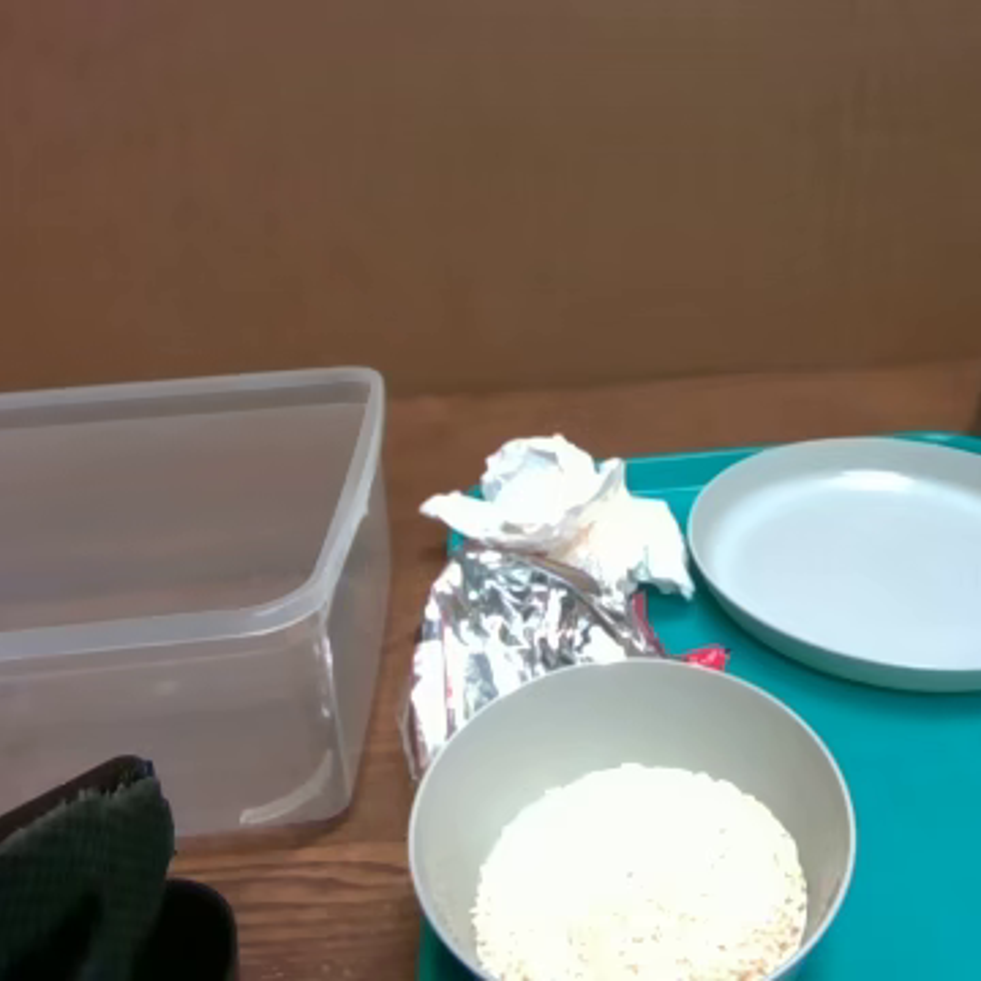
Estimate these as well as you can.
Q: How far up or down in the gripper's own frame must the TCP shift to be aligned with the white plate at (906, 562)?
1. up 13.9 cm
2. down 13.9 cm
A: 2
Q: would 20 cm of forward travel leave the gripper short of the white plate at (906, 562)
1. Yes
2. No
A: 1
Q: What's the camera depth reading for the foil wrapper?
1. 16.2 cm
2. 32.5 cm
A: 2
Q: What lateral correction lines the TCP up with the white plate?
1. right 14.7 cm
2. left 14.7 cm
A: 1
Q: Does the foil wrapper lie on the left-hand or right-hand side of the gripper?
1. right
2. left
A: 2
